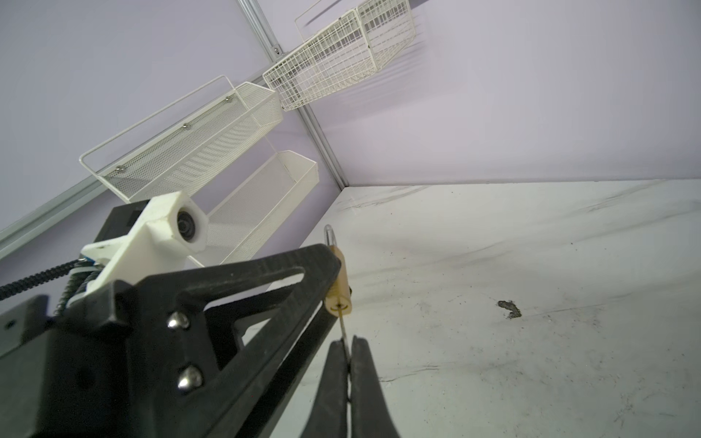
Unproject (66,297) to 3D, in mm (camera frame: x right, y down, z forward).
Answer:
(-156, 45, 137)

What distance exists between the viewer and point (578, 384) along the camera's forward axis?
0.27 metres

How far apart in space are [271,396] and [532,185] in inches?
22.67

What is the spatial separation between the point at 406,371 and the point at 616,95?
1.637 ft

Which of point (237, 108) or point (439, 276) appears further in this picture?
point (237, 108)

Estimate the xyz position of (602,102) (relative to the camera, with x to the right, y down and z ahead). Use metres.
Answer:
(0.400, -0.160, 0.383)

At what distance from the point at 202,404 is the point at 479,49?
1.806 ft

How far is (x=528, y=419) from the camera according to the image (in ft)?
0.89

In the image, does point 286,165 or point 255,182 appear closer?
point 255,182

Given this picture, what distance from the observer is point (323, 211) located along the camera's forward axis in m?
0.83

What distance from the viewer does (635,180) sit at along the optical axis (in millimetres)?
418

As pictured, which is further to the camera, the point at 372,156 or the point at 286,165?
the point at 372,156

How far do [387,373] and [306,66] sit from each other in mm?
634

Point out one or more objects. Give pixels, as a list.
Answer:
- thin silver key [344, 327]

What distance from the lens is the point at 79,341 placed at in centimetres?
7.4

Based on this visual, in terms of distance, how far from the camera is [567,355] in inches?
11.56

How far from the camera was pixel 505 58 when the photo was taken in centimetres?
41.5

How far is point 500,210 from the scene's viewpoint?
486mm
